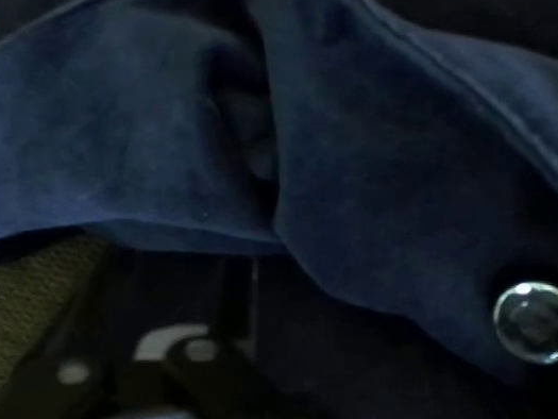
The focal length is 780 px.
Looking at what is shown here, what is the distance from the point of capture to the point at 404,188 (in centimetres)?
18.0

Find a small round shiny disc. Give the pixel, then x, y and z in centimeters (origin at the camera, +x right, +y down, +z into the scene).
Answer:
(530, 323), at (5.7, 2.6, 17.7)

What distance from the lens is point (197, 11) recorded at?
0.664 feet

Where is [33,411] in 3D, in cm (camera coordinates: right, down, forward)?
(-3.3, 2.7, 10.4)

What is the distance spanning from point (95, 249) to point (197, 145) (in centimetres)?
11.2

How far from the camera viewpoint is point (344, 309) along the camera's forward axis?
0.675 ft

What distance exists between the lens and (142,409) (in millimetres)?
114

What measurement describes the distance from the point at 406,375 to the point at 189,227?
67 mm

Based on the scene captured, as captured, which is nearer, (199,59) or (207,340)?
(207,340)

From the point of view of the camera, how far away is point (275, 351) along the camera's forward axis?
0.204m

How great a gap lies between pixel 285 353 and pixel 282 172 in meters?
0.049

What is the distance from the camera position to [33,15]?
0.789ft

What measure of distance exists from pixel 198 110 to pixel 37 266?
0.128 meters

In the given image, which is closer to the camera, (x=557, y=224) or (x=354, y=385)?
(x=557, y=224)

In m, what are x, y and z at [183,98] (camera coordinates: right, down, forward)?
(-0.023, -0.027, 0.191)

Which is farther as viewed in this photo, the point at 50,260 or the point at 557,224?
the point at 50,260

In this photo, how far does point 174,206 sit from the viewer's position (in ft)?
0.645

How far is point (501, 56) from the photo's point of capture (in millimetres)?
165
